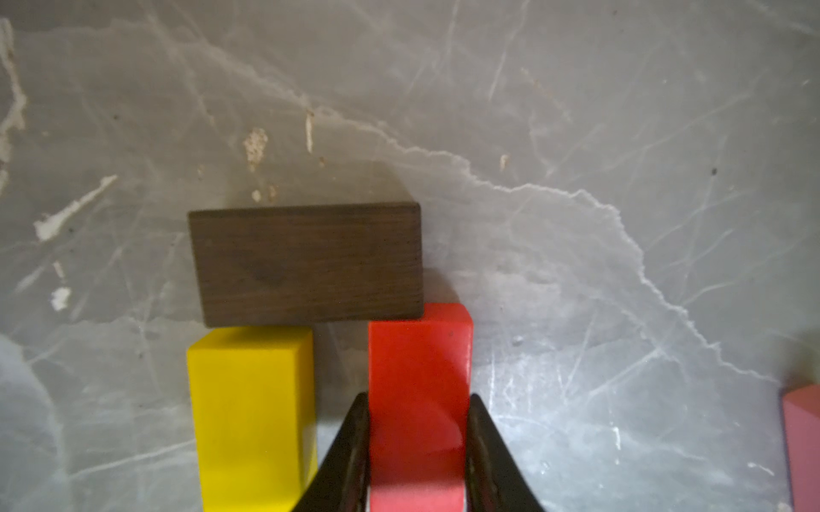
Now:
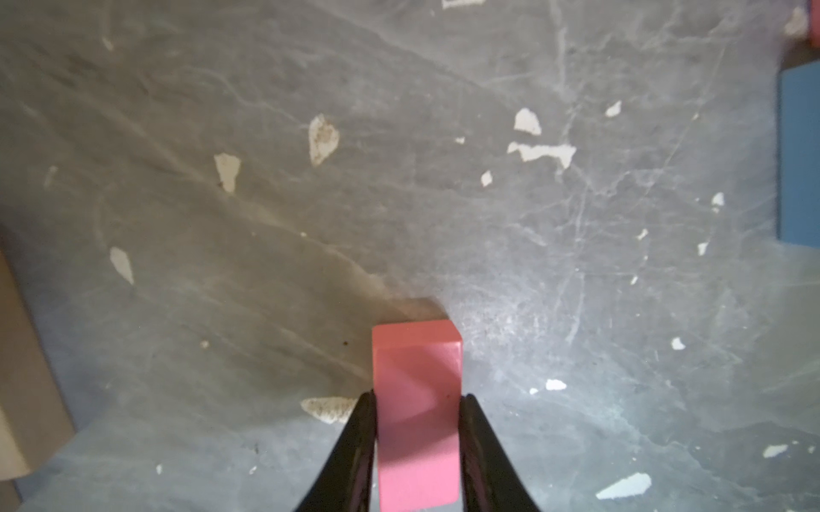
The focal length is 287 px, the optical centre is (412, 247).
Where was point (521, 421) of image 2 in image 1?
out of view
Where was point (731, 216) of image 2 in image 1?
out of view
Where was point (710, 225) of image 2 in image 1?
out of view
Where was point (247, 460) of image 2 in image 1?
out of view
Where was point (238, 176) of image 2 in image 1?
out of view
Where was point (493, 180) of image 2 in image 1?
out of view
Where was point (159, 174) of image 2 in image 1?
out of view
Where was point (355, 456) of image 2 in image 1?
on the gripper
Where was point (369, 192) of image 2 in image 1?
out of view
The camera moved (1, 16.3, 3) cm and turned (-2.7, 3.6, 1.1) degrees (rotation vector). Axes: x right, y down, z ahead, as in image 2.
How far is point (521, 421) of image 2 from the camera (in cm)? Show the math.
Match in image 1: out of view, so can't triangulate
Depth ≈ 11.7 cm
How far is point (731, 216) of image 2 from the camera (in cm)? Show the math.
Match in image 1: out of view, so can't triangulate
Depth ≈ 10.9 cm
